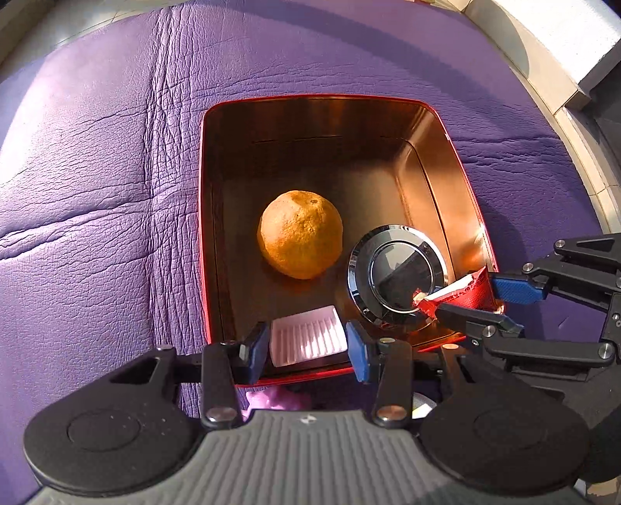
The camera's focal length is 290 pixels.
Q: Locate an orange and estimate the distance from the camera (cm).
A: x=300, y=232, 16.9 centimetres
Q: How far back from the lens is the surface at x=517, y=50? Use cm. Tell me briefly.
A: Looks like 42.3 centimetres.
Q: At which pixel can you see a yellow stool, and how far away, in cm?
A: I can't answer that: there isn't a yellow stool in the photo.
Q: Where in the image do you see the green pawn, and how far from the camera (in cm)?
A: I can't find the green pawn in this picture.
